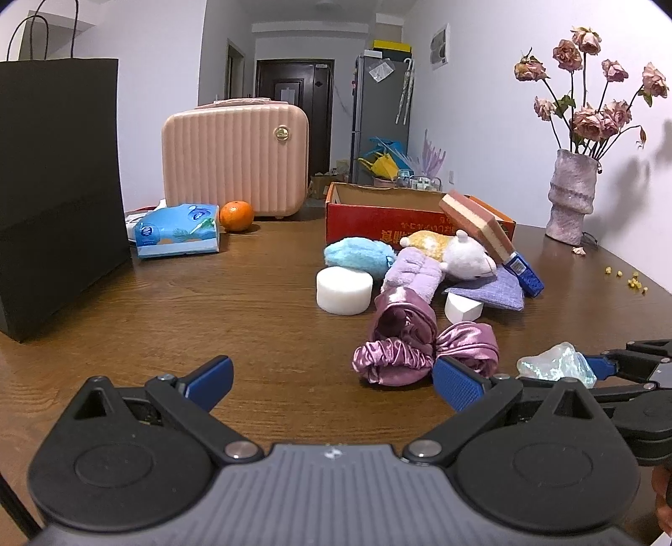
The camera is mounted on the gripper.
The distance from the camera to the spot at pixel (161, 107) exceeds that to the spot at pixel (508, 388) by 211.9 cm.
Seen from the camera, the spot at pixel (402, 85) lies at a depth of 265.4 cm.
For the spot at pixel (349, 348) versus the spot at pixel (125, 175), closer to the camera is the spot at pixel (349, 348).
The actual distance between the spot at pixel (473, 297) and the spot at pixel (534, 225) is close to 104.1 cm.
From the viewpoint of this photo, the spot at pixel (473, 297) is 32.4 cm away.
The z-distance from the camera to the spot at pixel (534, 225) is 108.5 cm.
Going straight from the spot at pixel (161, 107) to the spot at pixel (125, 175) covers 75.4 cm.
